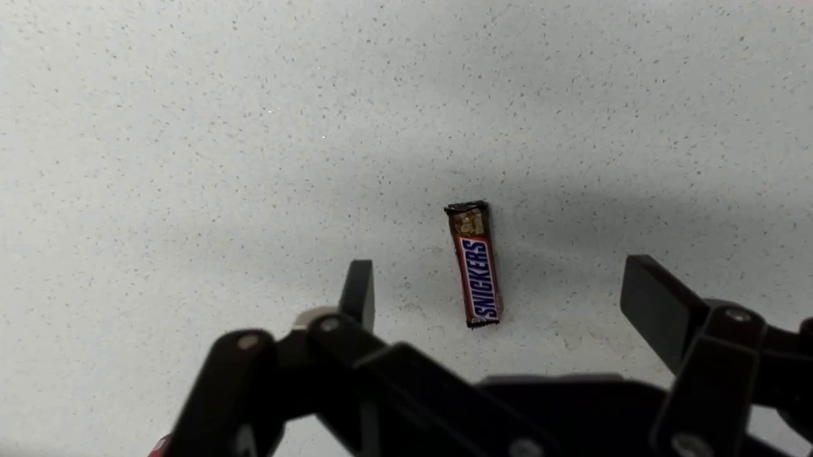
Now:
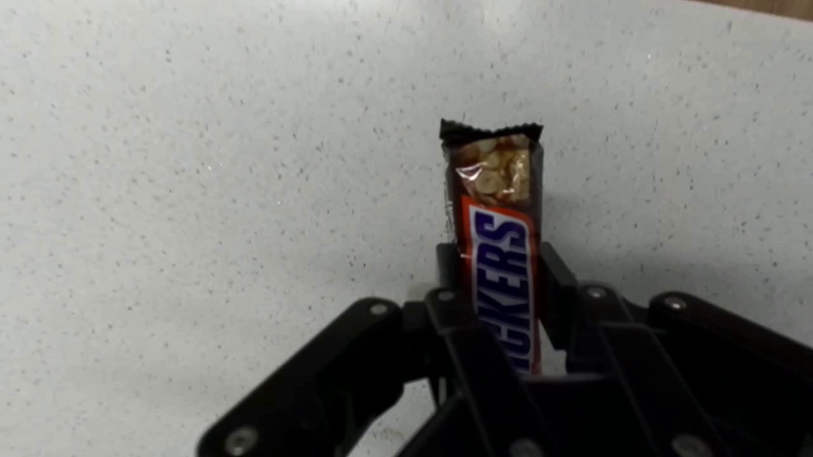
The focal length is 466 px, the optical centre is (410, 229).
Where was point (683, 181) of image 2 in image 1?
[629, 112]
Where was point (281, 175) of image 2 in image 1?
[324, 116]
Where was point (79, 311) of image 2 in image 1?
[176, 224]
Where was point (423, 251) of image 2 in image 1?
[434, 171]
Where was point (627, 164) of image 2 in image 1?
[587, 100]
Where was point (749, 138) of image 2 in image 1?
[679, 78]
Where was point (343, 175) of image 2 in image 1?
[372, 114]
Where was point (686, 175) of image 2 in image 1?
[631, 107]
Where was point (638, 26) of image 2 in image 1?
out of view
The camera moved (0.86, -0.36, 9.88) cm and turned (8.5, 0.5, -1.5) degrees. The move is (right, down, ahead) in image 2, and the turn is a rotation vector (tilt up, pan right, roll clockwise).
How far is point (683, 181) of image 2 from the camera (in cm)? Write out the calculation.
Same point in image 1: (629, 112)
Lens distortion: small
With the camera's turn undone = (629, 112) rotated by (-8.5, -0.5, 1.5) degrees = (621, 189)
Shift in x = 621 - 683 = -62 px
Pixels from centre = 621 - 410 = 211 px
Depth = (focal length · move right - pixels from centre · move ahead) / shift = (466 · 0.86 - 211 · 9.88) / (-62) = (400.76 - 2084.68) / (-62) = -1683.92 / (-62) = 27.2 cm
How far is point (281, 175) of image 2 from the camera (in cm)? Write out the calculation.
Same point in image 1: (324, 116)
Lens distortion: small
With the camera's turn undone = (324, 116) rotated by (-8.5, -0.5, 1.5) degrees = (324, 185)
Shift in x = 324 - 281 = 43 px
Pixels from centre = 324 - 410 = -86 px
Depth = (focal length · move right - pixels from centre · move ahead) / shift = (466 · 0.86 - (-86) · 9.88) / 43 = (400.76 - (-849.68)) / 43 = 1250.44 / 43 = 29.1 cm
